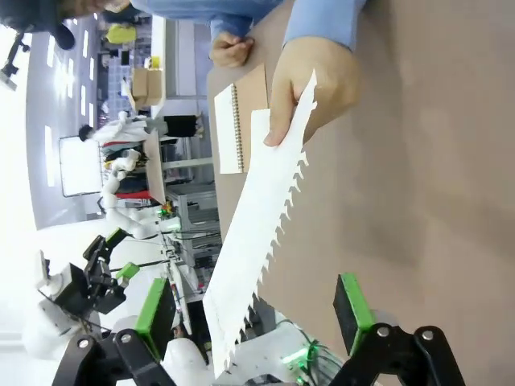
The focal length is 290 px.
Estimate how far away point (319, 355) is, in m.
0.718
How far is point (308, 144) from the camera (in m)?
0.426
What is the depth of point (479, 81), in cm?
18.4
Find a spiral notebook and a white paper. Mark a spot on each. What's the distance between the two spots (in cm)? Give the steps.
Spiral notebook: at (244, 96), depth ≈ 59.5 cm
White paper: at (224, 108), depth ≈ 70.5 cm
Offset in the image plane ≈ 5.6 cm
Depth offset = 70.5 − 59.5 = 11.0 cm
Straight-line distance = √(offset in the image plane² + depth offset²) = √(5.6² + 11.0²) = 12.3 cm
